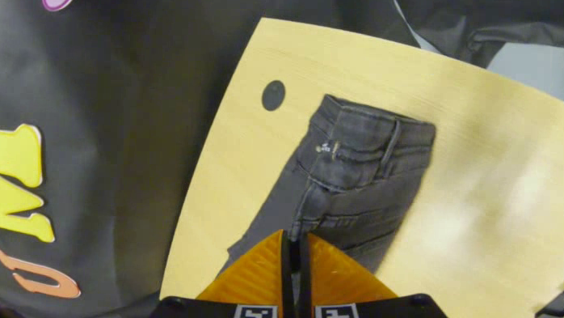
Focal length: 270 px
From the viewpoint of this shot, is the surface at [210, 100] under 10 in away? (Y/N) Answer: N
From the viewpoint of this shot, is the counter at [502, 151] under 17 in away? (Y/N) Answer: Y
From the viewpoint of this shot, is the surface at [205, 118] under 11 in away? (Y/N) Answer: N
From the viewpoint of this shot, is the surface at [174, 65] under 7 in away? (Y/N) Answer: N
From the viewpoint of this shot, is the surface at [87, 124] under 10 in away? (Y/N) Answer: N
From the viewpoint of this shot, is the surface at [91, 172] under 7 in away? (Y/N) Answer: N
